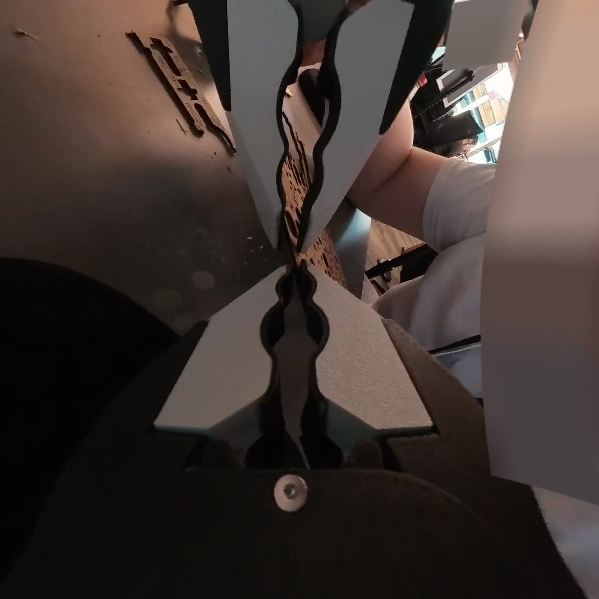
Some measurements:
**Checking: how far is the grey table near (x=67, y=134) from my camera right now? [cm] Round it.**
Its depth is about 13 cm.

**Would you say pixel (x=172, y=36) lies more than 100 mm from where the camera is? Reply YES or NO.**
YES

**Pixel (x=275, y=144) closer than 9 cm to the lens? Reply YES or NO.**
NO

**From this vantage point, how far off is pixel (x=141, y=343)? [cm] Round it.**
That's 11 cm.

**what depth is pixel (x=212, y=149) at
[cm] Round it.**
It's about 20 cm away.

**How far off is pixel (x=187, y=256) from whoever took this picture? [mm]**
About 158 mm.

